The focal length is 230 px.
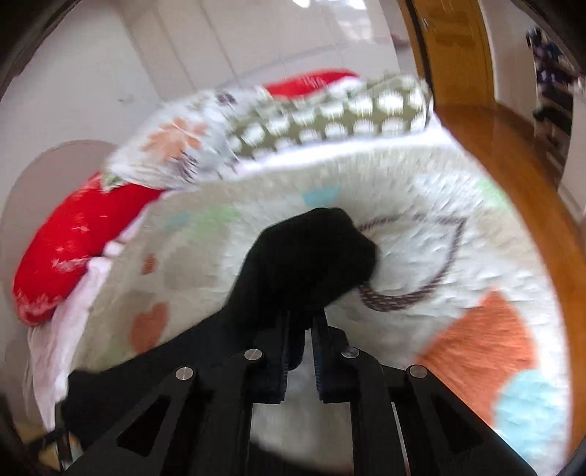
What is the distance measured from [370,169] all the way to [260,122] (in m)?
0.234

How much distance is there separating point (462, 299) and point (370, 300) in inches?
2.86

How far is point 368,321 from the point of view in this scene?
155 millimetres

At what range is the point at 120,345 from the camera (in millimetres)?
234

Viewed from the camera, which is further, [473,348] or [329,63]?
[329,63]

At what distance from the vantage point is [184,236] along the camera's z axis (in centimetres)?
32.7

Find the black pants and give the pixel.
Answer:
[307,264]

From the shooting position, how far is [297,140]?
379 mm

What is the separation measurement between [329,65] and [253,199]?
1.653 metres

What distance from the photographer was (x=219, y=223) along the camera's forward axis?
1.034 ft

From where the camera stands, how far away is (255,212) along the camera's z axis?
306 mm

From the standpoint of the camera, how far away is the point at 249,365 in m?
0.069

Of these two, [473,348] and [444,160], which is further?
[444,160]

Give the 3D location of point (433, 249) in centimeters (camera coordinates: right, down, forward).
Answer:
(11.5, -0.3, 16.8)

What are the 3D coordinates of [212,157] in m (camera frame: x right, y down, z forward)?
(-0.206, -0.225, 0.479)

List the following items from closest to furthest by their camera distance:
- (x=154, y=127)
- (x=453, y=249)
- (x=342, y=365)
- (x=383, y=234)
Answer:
(x=342, y=365)
(x=453, y=249)
(x=383, y=234)
(x=154, y=127)

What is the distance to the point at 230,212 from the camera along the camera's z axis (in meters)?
0.330

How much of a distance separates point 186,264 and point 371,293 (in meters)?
0.240
